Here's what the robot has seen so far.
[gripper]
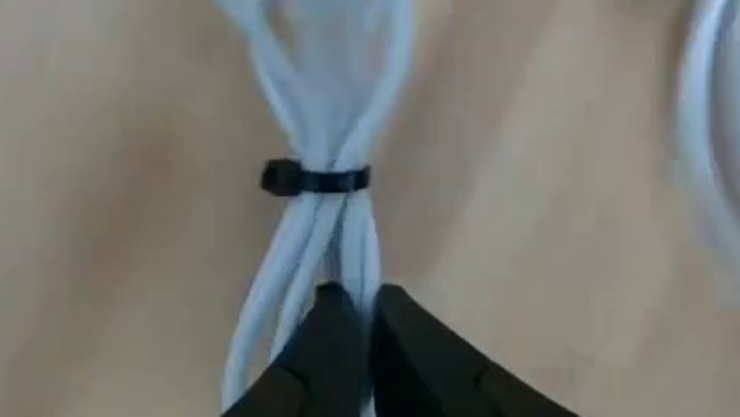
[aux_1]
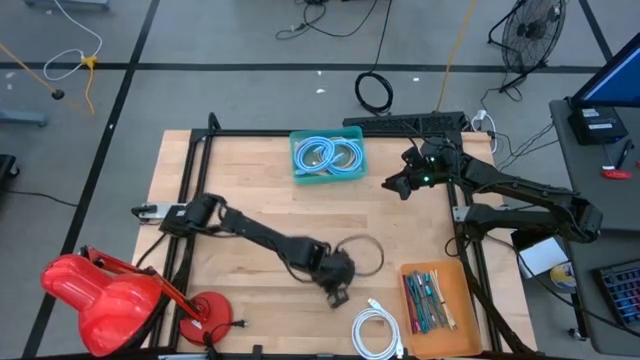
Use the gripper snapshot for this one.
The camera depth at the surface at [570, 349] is one hundred sixty-three millimetres.
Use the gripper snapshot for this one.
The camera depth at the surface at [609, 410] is one hundred seventy-one millimetres.
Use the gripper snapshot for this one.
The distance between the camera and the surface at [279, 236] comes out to one hundred fifteen millimetres.
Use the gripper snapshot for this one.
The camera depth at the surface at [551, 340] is one hundred fifty-nine millimetres.
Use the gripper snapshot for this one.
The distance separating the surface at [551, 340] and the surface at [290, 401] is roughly one hundred ten millimetres.
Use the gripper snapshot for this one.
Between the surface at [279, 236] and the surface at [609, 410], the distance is one hundred eleven millimetres.
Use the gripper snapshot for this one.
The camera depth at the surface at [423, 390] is seventy-one millimetres.
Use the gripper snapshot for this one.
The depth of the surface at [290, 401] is sixty-five millimetres.
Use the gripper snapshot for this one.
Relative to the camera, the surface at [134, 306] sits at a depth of one hundred twelve millimetres.
